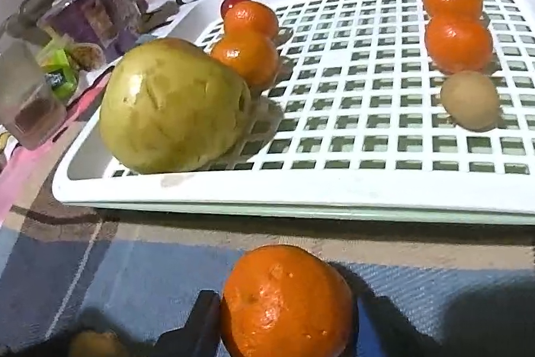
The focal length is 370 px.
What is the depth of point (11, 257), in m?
0.22
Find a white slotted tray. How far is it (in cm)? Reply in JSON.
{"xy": [349, 136], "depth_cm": 16.8}
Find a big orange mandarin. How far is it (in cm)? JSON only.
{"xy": [287, 304], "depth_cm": 10.0}
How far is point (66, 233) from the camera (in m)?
0.22
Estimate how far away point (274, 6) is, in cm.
29.5
